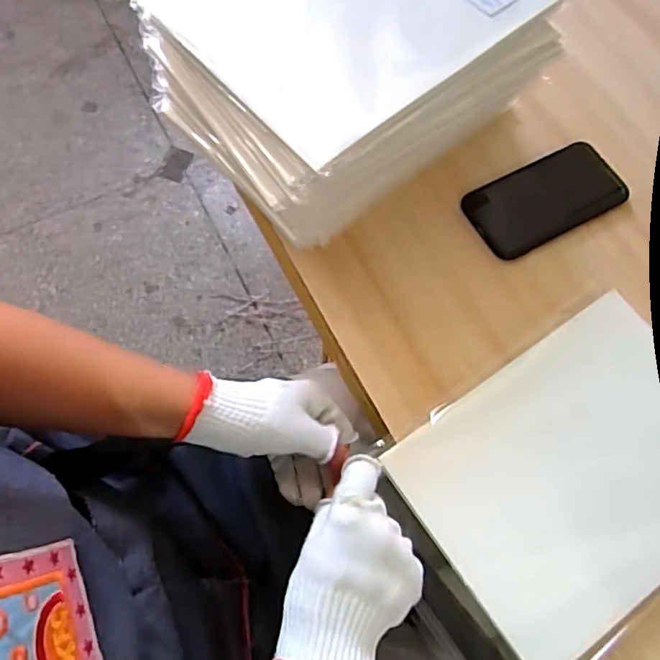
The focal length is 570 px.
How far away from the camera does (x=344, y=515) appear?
36.3 cm

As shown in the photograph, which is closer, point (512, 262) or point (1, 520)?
point (1, 520)

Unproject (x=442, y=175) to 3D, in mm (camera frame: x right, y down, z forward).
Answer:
(107, -147, 540)

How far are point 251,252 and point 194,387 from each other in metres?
1.068

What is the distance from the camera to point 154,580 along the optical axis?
1.266 ft

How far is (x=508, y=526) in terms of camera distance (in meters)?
0.405

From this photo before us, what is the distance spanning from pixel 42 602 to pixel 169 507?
212 millimetres

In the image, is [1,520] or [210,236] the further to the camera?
[210,236]

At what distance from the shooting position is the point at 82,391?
1.243 ft

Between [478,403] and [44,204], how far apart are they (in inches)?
52.96

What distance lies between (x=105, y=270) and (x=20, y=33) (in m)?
0.856

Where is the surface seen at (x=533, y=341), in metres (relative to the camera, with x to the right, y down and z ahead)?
(0.170, 0.010, 0.477)

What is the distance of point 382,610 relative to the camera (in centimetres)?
35.2

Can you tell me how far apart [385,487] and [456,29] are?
357 mm

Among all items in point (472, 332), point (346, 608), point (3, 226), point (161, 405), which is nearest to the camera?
point (346, 608)

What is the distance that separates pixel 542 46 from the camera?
0.446m

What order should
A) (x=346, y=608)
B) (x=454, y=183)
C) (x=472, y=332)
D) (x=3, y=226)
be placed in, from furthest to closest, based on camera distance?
1. (x=3, y=226)
2. (x=454, y=183)
3. (x=472, y=332)
4. (x=346, y=608)

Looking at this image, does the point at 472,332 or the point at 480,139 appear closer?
the point at 472,332

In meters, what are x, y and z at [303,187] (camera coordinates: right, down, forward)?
(-0.018, -0.097, 0.388)

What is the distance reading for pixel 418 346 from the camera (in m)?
0.481

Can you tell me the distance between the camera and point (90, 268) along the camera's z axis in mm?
1374

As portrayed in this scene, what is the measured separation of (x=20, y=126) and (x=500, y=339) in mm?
1515

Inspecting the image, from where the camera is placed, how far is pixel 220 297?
1364 mm
